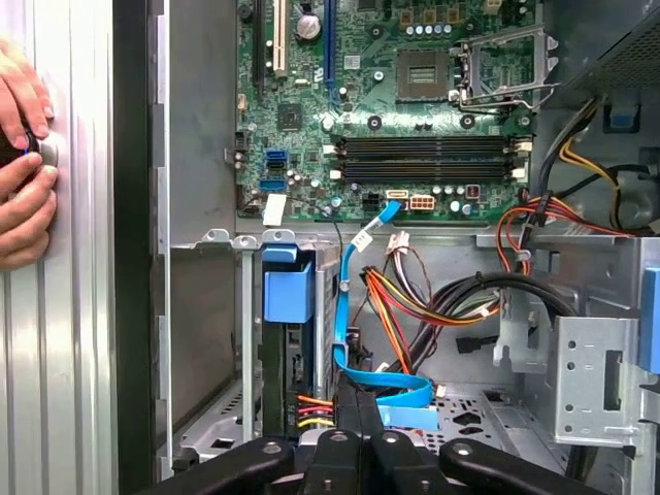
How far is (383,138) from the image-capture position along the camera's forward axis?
13.14 inches

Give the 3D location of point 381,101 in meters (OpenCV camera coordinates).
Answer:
(0.042, -0.126, 0.339)

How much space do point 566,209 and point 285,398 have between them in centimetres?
23.1

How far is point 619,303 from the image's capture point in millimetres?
198

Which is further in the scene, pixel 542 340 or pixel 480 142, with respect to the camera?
pixel 480 142

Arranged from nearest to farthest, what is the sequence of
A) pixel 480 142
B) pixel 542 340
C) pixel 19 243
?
pixel 542 340 → pixel 480 142 → pixel 19 243

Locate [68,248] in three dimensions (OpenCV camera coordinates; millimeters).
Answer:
(-262, -5, 404)

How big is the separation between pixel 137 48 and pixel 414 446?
8.40 inches

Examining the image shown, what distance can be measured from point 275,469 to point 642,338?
174 mm

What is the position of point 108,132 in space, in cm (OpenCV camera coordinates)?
(-21.6, -11.7, 39.4)

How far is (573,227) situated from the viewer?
289 mm

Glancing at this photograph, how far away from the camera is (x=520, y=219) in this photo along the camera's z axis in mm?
327

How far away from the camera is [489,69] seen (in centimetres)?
32.5

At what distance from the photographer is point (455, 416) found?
31.4cm

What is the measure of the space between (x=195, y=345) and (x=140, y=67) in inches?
7.07

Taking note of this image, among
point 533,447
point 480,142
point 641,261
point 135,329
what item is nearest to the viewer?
point 641,261

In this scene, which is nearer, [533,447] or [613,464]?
[613,464]

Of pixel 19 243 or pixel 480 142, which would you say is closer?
pixel 480 142

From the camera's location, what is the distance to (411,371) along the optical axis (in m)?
0.28

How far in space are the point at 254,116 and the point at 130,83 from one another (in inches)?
6.27

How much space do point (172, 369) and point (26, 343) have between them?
0.896ft

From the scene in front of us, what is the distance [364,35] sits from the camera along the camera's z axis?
1.111 feet

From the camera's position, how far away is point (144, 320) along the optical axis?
205 millimetres
